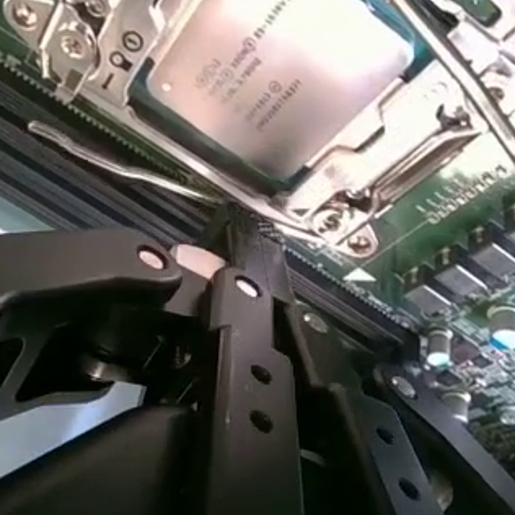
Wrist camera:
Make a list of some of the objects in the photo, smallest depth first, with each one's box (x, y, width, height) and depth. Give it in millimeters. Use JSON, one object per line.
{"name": "silver capacitor", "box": [425, 328, 28, 40], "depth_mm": 176}
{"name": "silver capacitor", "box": [440, 391, 31, 33], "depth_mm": 197}

